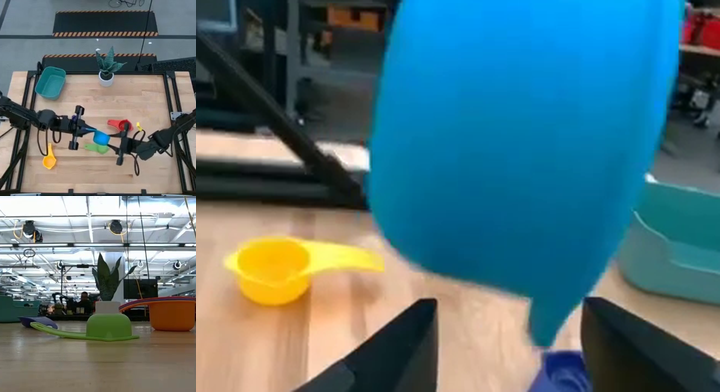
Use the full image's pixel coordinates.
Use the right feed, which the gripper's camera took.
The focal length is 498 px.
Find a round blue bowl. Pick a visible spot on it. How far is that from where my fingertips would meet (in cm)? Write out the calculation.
Where the fingertips would meet: pixel (508, 314), depth: about 10.9 cm
Round blue bowl: pixel (527, 123), depth: about 8.6 cm
Forward = object depth - fingertip depth = 8.6 - 10.9 = -2.3 cm
Right of the fingertips: about 0.1 cm
Down from the fingertips: about -3.7 cm
Straight-line distance = sqrt(forward^2 + right^2 + down^2) = sqrt((-2.3)^2 + 0.1^2 + (-3.7)^2) = 4.4 cm
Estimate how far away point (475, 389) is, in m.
0.39
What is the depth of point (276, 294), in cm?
41.0
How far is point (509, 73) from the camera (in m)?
0.09
